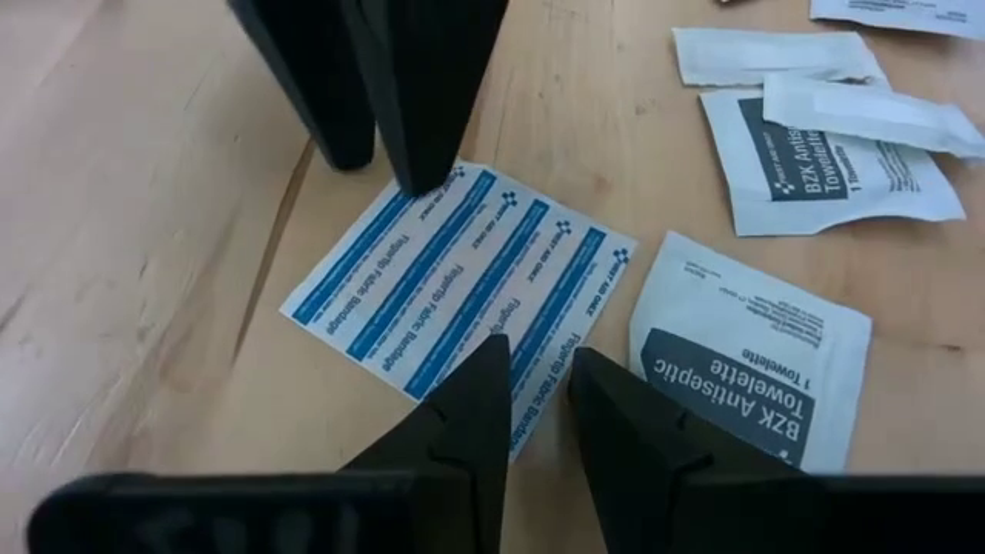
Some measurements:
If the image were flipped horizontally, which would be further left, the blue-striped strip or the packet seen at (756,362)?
the packet
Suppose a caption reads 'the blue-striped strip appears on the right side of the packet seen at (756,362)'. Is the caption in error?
yes
